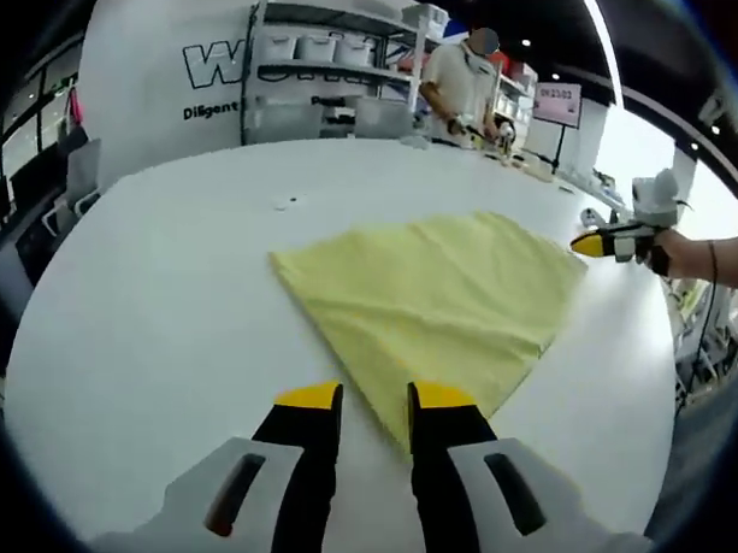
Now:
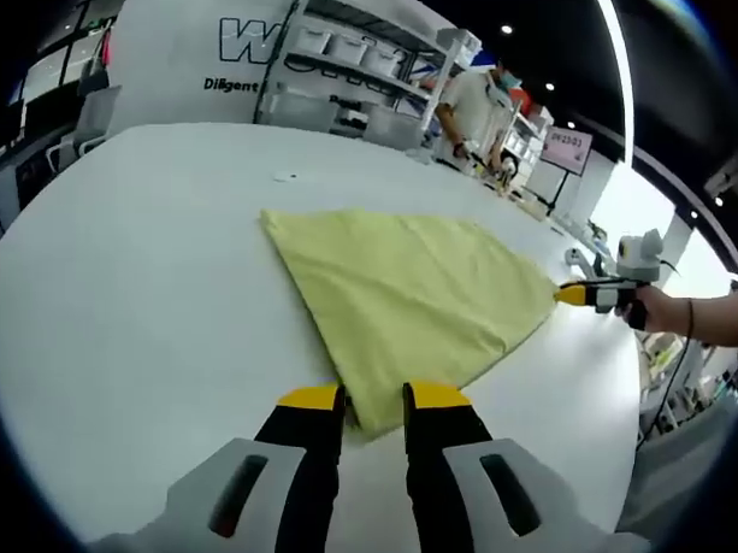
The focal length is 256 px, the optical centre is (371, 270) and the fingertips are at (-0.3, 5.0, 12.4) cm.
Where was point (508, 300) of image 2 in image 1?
[535, 294]
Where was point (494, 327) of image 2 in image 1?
[525, 330]
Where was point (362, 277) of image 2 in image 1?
[389, 311]
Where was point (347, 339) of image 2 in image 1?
[385, 386]
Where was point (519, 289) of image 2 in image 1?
[544, 277]
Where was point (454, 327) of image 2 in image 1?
[489, 345]
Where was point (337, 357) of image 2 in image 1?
[376, 406]
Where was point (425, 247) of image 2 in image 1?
[443, 253]
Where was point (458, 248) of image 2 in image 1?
[476, 246]
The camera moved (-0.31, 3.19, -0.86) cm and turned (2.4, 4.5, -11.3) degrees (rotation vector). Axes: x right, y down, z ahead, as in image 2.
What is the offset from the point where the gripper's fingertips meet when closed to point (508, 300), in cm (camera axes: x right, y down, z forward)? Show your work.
In image 1: (535, 294)
Lens distortion: too large to triangulate
Depth by eye ≈ 25.3 cm
Right of the camera ≈ 15.2 cm
Down from the camera ≈ 3.3 cm
Offset = (right, down, depth) − fingertips = (15.2, 3.3, 25.3) − (-0.3, 5.0, 12.4) = (15.5, -1.7, 12.9) cm
Between the fingers? no
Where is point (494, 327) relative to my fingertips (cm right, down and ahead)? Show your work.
In image 1: (525, 330)
Lens distortion: too large to triangulate
Depth by eye ≈ 19.5 cm
Right of the camera ≈ 10.4 cm
Down from the camera ≈ 4.8 cm
Offset = (right, down, depth) − fingertips = (10.4, 4.8, 19.5) − (-0.3, 5.0, 12.4) = (10.7, -0.2, 7.1) cm
Between the fingers? no
